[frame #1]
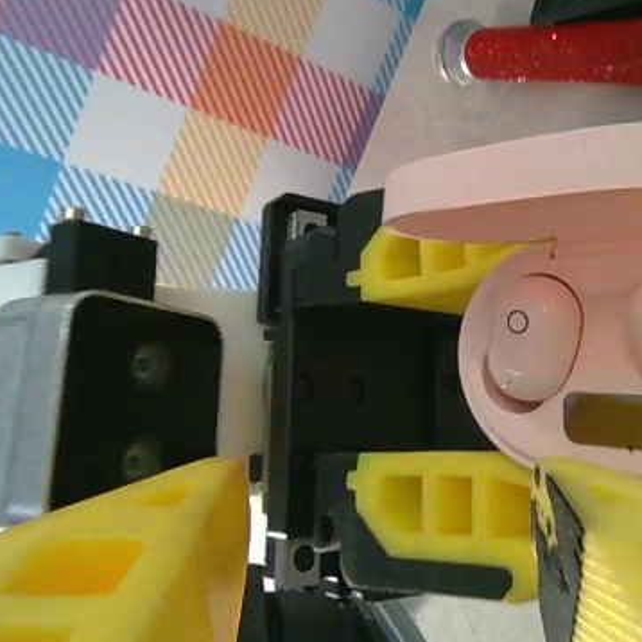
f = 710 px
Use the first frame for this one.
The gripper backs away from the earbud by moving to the left.
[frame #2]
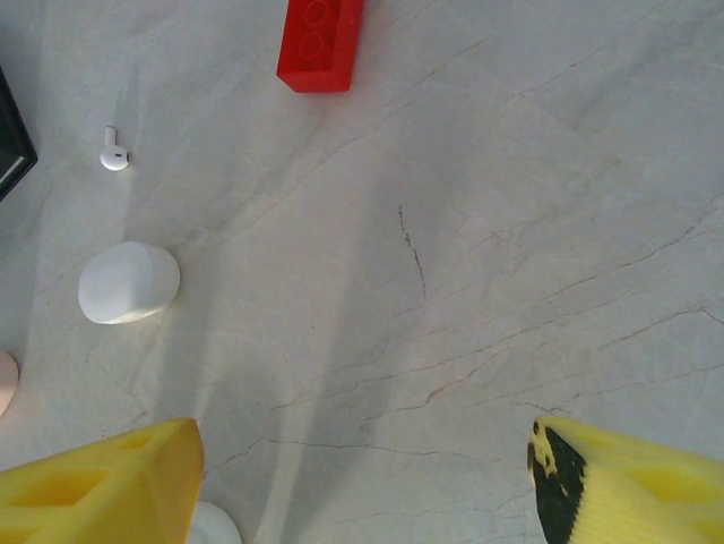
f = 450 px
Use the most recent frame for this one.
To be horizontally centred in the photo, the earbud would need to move right.
